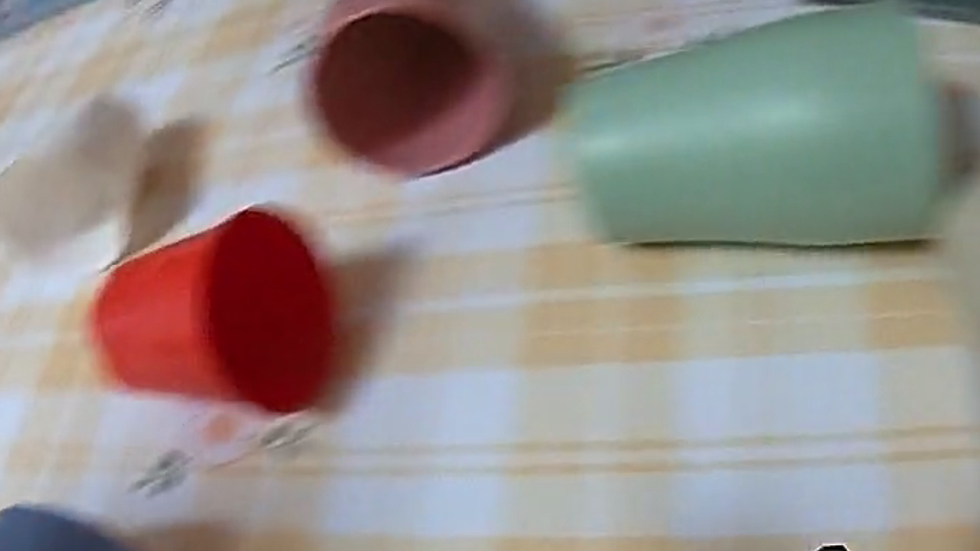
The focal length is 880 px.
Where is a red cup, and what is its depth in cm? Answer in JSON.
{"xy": [228, 315], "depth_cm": 25.2}
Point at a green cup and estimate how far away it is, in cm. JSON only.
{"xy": [803, 129], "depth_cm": 21.3}
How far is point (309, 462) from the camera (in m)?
0.268
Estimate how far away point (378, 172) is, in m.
0.337
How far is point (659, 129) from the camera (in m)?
0.233
